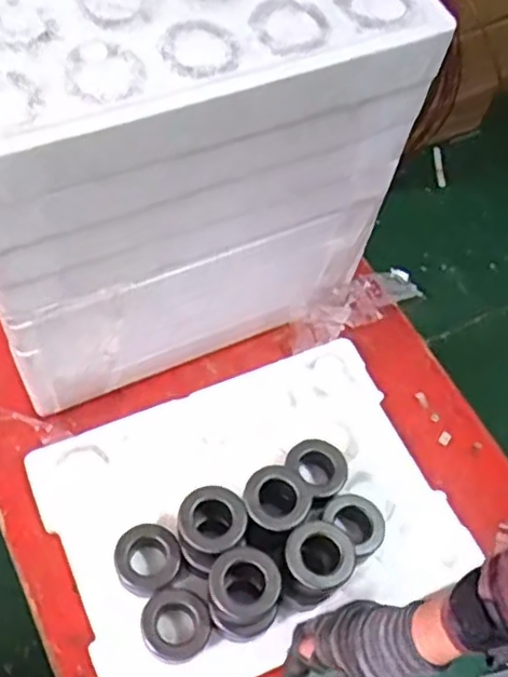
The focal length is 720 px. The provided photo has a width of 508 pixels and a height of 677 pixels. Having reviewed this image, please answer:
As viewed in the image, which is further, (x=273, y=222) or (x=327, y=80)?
(x=273, y=222)

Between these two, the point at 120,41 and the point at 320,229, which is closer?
the point at 120,41

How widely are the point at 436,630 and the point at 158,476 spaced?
0.320 m

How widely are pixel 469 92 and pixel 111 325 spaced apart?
1403 mm

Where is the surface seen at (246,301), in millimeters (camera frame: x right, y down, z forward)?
(-9, -37, 762)

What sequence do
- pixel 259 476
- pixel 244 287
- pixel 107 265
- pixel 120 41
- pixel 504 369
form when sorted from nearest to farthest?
1. pixel 120 41
2. pixel 107 265
3. pixel 259 476
4. pixel 244 287
5. pixel 504 369

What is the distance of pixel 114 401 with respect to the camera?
762 mm

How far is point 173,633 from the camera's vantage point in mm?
632

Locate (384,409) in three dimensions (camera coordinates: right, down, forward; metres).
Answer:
(0.140, 0.079, 0.788)

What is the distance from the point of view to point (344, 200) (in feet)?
2.260

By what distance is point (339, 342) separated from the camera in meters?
0.813

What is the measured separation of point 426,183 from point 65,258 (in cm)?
147.1

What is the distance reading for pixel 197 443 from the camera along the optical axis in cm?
72.5

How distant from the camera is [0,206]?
0.470 m

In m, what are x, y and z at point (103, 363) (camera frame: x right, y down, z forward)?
(-0.148, 0.025, 0.692)

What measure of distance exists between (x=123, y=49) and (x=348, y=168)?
0.790ft

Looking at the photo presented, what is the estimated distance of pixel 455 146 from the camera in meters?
2.110

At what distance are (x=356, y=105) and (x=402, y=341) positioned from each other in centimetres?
33.1

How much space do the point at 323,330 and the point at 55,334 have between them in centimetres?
30.5

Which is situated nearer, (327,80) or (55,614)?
(327,80)

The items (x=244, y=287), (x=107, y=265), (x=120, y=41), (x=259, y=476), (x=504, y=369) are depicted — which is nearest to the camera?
(x=120, y=41)

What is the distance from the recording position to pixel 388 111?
60.6cm

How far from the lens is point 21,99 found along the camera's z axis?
1.515ft
